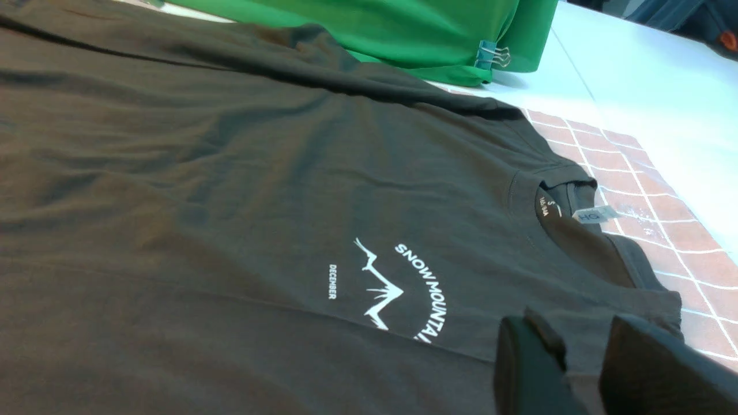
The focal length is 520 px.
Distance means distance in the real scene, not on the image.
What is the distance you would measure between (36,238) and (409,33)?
1.545ft

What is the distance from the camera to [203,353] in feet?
0.833

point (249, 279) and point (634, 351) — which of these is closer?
point (634, 351)

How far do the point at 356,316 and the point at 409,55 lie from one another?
1.394 ft

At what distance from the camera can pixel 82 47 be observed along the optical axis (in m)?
0.480

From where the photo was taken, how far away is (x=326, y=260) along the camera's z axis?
1.077ft

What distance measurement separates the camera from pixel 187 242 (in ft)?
1.018

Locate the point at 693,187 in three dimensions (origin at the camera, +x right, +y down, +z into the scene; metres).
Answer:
(0.336, -0.031, 0.563)

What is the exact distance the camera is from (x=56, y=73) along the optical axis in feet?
1.372

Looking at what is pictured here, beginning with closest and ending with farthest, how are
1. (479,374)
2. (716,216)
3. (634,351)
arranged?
(634,351)
(479,374)
(716,216)

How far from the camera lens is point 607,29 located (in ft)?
3.673

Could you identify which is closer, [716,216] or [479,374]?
[479,374]

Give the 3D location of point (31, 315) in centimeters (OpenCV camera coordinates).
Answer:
(-16.3, 4.6, 24.5)

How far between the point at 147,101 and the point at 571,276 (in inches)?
14.21

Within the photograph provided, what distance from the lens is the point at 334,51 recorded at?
561 mm

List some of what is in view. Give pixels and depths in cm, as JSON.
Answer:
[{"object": "white worktop", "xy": [634, 81], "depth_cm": 84.8}, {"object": "metal binder clip", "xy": [489, 53], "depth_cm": 64.0}]

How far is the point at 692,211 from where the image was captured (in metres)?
0.509

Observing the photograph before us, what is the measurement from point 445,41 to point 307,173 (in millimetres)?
323
